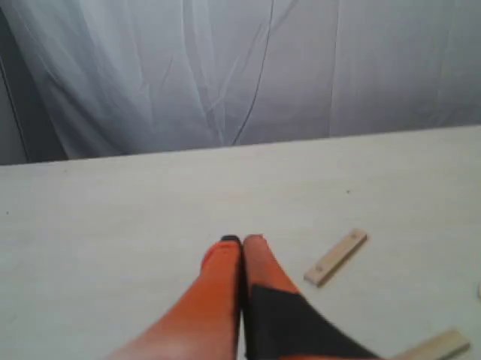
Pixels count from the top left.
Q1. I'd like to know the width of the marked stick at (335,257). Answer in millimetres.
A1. 22

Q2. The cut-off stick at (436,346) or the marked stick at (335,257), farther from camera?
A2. marked stick

